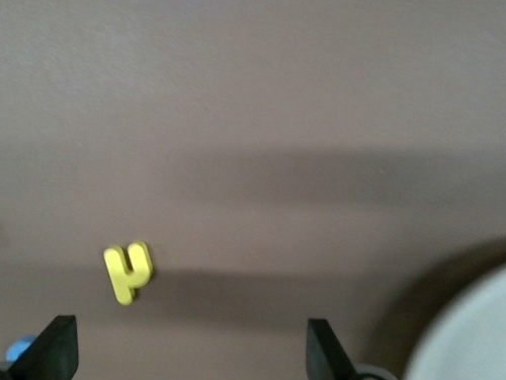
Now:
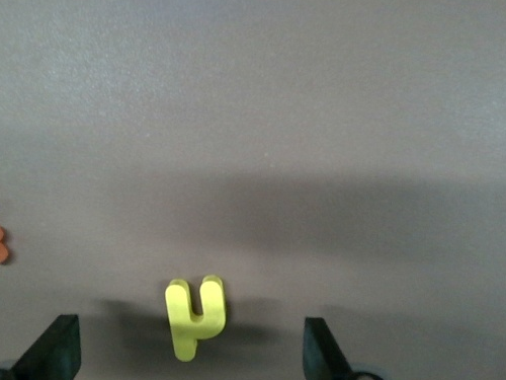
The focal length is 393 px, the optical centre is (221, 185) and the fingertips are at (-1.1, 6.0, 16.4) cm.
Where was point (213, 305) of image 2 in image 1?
[140, 263]
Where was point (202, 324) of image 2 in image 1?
[134, 276]
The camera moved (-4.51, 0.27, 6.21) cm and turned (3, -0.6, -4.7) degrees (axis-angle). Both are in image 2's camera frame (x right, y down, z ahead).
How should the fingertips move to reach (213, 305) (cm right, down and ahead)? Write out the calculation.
Same point in image 1: (140, 263)
Lens distortion: small
Without the rotation = (140, 263) rotated by (-3, 0.6, 4.7) degrees = (136, 278)
Parallax in x = 136 - 213 = -77 px
Pixels from centre = 136 - 221 = -85 px
Depth = (focal length * move right - pixels from centre * move ahead) / parallax = (393 * (-4.51) - (-85) * 6.21) / (-77) = (-1772.43 - (-527.85)) / (-77) = -1244.58 / (-77) = 16.2 cm
Right of the camera = (x - centre x) * depth / focal length = (213 - 221) * 16.2 / 393 = -0.3 cm
Down from the camera = (y - centre y) * depth / focal length = (305 - 185) * 16.2 / 393 = 4.9 cm
Offset = (right, down, depth) - fingertips = (-0.3, 4.9, 16.2) - (-1.1, 6.0, 16.4) = (0.8, -1.1, -0.2) cm
Between the fingers? maybe
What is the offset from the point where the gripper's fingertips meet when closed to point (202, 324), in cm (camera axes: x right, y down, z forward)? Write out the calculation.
Same point in image 1: (134, 276)
Lens distortion: small
Without the rotation = (134, 276) rotated by (-3, 0.6, 4.7) degrees = (129, 290)
Parallax in x = 129 - 202 = -73 px
Pixels from centre = 129 - 221 = -92 px
Depth = (focal length * move right - pixels from centre * move ahead) / parallax = (393 * (-4.51) - (-92) * 6.21) / (-73) = (-1772.43 - (-571.32)) / (-73) = -1201.11 / (-73) = 16.5 cm
Right of the camera = (x - centre x) * depth / focal length = (202 - 221) * 16.5 / 393 = -0.8 cm
Down from the camera = (y - centre y) * depth / focal length = (324 - 185) * 16.5 / 393 = 5.8 cm
Offset = (right, down, depth) - fingertips = (-0.8, 5.8, 16.5) - (-1.1, 6.0, 16.4) = (0.3, -0.2, 0.1) cm
Between the fingers? yes
